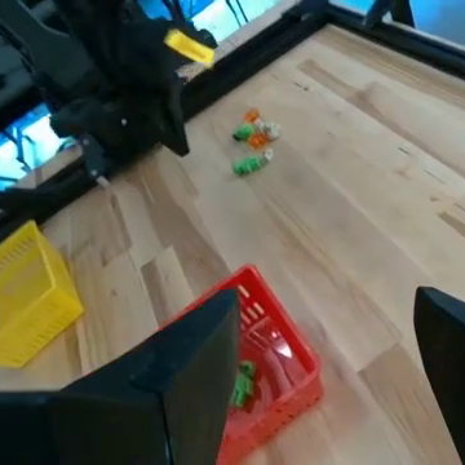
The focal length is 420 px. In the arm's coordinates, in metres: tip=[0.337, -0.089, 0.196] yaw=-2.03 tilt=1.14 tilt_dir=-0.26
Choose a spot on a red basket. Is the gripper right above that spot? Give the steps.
Red basket: pixel (274, 344)
Where the gripper would land: below the picture
Offset right in the picture ~ -0.110 m
Offset up in the picture ~ 0.101 m
Picture right, in the arm's axes = (cos(yaw), sin(yaw)) = (cos(-2.03), sin(-2.03)) = (-0.443, -0.896)
Picture up, in the arm's axes = (-sin(yaw), cos(yaw)) = (0.896, -0.443)
Move = offset right * picture right + offset up * picture up = -0.110 * (-0.443, -0.896) + 0.101 * (0.896, -0.443) = (0.139, 0.054) m
Goal = tip + move = (0.337, -0.089) + (0.139, 0.054) = (0.476, -0.035) m
Length of the move = sqrt(0.139**2 + 0.054**2) = 0.149 m
Lined up (within 0.02 m)? 0.149 >= 0.02, so no
